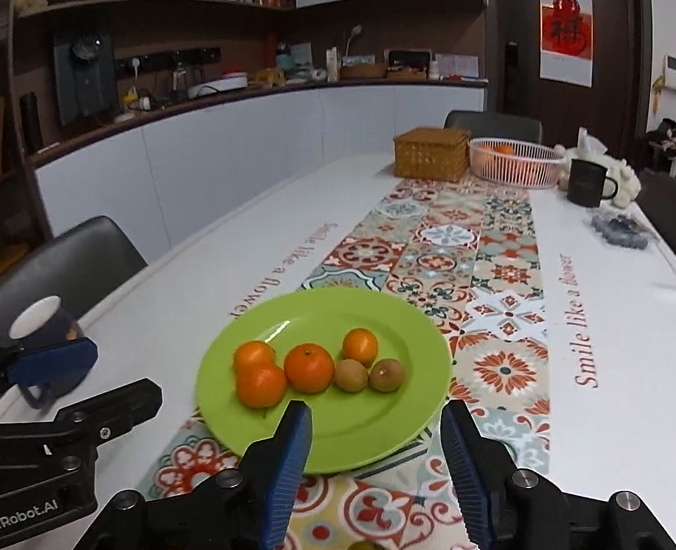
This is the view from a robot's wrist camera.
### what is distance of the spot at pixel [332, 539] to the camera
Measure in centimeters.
Roughly 18.3 centimeters.

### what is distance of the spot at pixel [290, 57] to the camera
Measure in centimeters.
Roughly 205.9 centimeters.

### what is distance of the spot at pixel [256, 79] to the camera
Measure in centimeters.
Roughly 186.5 centimeters.

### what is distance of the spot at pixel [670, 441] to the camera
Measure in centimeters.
Roughly 18.4 centimeters.

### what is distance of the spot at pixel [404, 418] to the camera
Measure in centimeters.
Roughly 24.4 centimeters.

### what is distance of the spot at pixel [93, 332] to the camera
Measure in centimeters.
Roughly 40.8 centimeters.

